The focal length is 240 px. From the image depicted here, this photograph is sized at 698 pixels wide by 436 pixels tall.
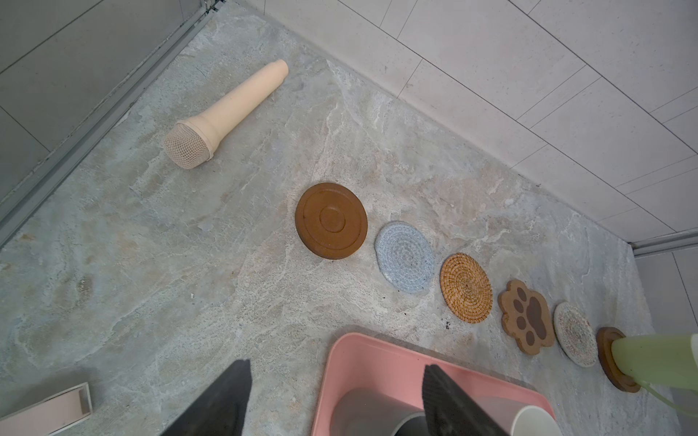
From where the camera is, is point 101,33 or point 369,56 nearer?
point 101,33

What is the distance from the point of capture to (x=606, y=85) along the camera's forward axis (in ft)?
1.384

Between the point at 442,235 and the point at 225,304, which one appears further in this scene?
the point at 442,235

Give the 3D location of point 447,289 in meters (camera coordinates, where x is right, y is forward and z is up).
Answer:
(0.172, 0.387, -0.090)

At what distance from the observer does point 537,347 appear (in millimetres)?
410

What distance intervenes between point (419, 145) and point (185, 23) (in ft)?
1.456

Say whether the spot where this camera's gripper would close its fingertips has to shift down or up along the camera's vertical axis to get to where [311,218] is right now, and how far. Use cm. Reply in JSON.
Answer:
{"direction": "up", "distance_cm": 6.3}

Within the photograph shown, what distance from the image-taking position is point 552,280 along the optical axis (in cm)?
48.9

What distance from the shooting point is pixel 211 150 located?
0.980ft

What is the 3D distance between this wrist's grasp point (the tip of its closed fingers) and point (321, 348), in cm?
21.9

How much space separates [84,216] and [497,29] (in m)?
0.624

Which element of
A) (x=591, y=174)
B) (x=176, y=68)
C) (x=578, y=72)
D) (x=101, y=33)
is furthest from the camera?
(x=591, y=174)

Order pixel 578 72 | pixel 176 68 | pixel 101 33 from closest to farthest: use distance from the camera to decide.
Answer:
pixel 101 33, pixel 176 68, pixel 578 72

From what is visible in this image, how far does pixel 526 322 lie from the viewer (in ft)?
1.379

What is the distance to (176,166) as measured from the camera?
0.307 meters

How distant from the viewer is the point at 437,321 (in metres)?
0.365

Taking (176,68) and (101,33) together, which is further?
(176,68)

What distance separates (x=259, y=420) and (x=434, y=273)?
0.297 m

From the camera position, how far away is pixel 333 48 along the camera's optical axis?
0.493 metres

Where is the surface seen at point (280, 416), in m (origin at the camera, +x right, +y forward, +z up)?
(-0.062, 0.259, -0.187)

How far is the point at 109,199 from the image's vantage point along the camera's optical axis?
27.0 centimetres

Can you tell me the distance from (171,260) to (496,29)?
0.577 m

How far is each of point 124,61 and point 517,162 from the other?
767 millimetres

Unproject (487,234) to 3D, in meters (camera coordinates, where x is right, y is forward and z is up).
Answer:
(0.283, 0.467, -0.011)

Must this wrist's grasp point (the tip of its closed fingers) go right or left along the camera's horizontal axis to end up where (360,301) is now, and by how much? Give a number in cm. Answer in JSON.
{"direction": "right", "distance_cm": 2.9}

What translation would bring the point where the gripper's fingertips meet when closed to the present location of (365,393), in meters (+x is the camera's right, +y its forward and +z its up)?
(0.029, 0.179, -0.123)

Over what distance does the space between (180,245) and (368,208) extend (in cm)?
25.7
